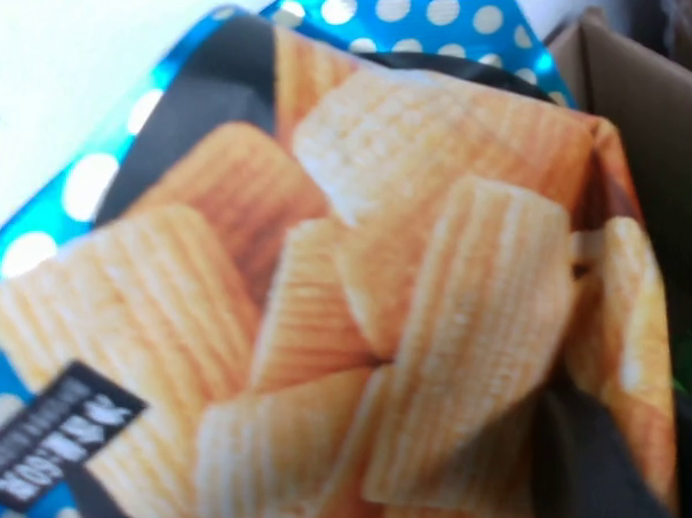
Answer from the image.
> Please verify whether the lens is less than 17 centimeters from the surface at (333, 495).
yes
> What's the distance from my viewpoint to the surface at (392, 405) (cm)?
That's 11.1 centimeters.
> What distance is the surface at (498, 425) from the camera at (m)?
It's 0.114 meters away.
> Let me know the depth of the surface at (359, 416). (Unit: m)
It's roughly 0.110 meters from the lens.
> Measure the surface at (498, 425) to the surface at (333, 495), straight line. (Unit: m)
Roughly 0.029 meters in a straight line.
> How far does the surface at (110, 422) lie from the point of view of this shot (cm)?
Approximately 10.6 centimeters.
